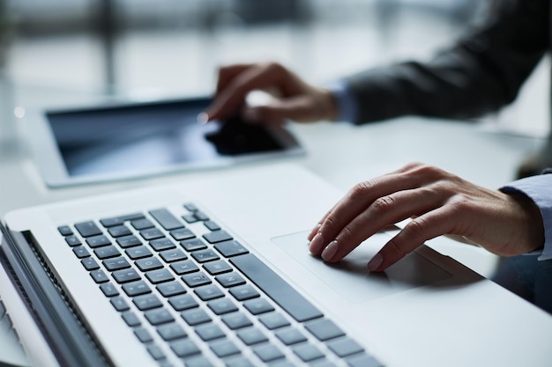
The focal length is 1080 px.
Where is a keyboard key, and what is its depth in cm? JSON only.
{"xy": [276, 288], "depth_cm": 66.4}
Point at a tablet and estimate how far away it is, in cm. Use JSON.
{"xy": [146, 140], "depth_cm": 95.9}
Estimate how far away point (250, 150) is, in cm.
95.2
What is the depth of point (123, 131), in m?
0.98
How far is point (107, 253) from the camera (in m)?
0.71
